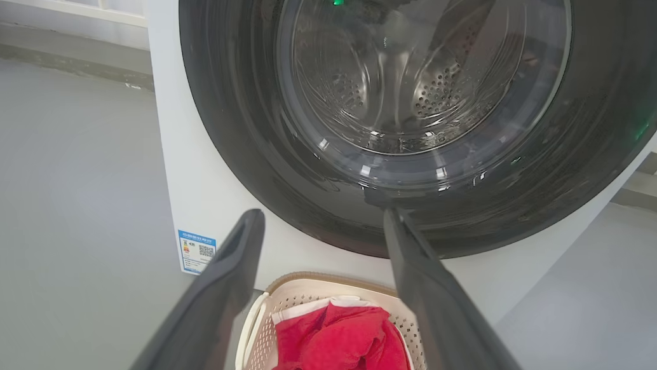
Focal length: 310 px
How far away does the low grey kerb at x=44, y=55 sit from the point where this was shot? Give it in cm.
It's about 119.6 centimetres away.

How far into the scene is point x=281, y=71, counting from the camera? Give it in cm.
Roughly 36.2 centimetres from the viewpoint.

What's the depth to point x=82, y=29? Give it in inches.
51.3 inches, roughly.

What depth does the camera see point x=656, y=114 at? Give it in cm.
Point x=656, y=114 sits about 27.9 centimetres away.

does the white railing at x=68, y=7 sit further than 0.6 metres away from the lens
yes

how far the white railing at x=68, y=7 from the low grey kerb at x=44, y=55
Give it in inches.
roughly 9.0 inches

